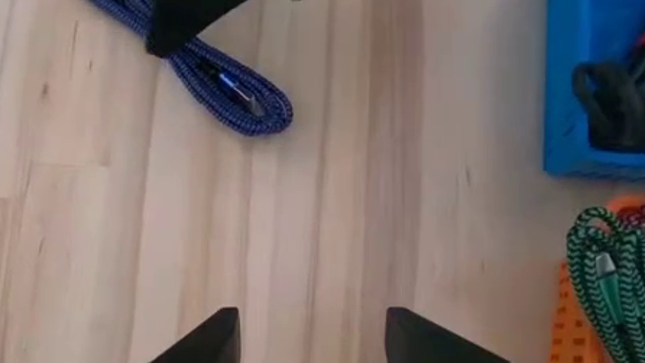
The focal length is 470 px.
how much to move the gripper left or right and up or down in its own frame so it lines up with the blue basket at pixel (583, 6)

4.5 inches right, 3.3 inches up

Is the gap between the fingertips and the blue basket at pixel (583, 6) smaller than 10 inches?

yes

